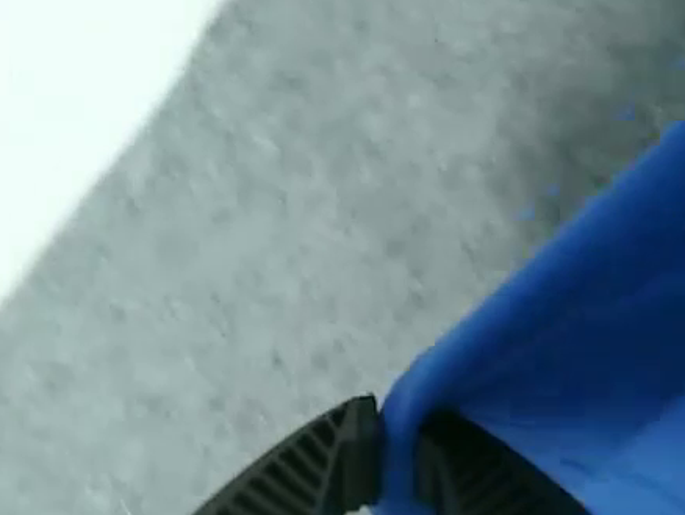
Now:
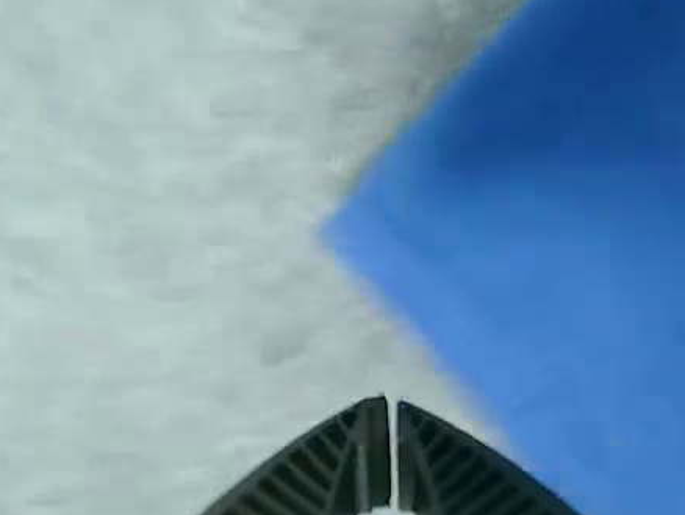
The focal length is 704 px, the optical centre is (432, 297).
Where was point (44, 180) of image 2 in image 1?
[174, 343]
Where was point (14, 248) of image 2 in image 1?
[144, 396]
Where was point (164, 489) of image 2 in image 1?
out of view
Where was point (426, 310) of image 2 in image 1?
hidden
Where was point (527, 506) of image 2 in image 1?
on the gripper
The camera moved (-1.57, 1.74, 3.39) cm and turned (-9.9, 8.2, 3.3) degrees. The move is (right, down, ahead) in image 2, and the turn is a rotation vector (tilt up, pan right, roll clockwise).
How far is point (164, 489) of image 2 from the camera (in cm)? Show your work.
In image 1: out of view, so can't triangulate
Estimated depth ≈ 25.0 cm
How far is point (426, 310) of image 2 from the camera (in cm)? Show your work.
In image 1: hidden, so can't triangulate
Estimated depth ≈ 20.8 cm
